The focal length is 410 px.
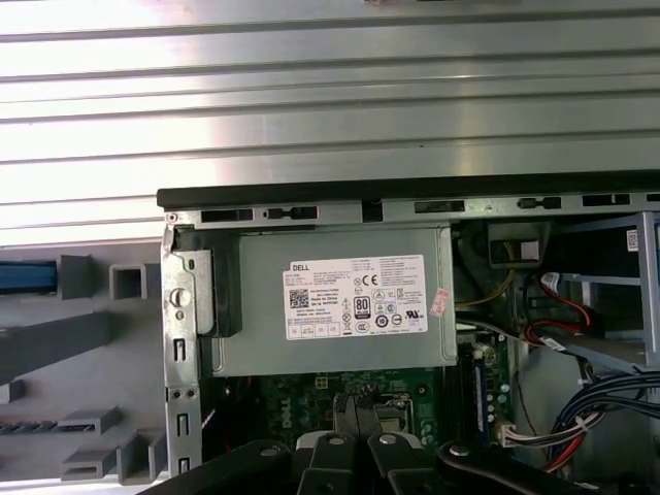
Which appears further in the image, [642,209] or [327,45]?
[327,45]

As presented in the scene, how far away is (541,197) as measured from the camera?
217 millimetres

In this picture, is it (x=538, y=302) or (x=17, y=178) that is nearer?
(x=538, y=302)

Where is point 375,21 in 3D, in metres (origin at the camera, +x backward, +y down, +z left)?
(-0.387, -0.221, -0.044)

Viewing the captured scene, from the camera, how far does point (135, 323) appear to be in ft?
1.211

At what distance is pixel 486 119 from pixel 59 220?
41.3cm

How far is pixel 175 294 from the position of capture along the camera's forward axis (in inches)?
8.17

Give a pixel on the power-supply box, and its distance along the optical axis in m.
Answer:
(330,299), 0.221 m

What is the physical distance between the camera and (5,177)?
0.376 m

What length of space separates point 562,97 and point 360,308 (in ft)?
1.056

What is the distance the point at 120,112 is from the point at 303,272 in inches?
11.05

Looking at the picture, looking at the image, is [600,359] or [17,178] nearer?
[600,359]

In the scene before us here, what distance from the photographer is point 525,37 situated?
1.280 feet

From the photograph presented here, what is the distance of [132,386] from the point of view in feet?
1.203

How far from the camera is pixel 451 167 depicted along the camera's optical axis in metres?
0.386

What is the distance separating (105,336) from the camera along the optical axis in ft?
1.193

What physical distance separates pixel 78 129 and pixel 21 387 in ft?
0.789

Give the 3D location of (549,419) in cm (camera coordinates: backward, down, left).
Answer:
(-36.4, 15.1, -19.8)
